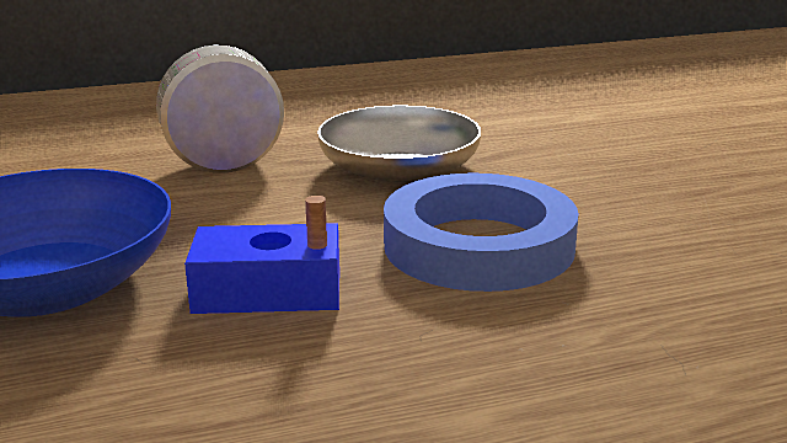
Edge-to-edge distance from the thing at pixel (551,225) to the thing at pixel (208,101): 0.128 metres
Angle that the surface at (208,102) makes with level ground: 90°
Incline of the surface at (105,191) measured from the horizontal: 62°
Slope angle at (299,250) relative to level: 0°
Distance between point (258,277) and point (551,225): 0.164 metres
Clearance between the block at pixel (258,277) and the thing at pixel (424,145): 0.105 metres
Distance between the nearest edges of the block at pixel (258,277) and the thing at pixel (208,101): 0.146 metres
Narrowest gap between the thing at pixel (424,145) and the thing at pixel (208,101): 0.025 metres
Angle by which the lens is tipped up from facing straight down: 66°
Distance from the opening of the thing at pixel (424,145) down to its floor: 0.027 metres
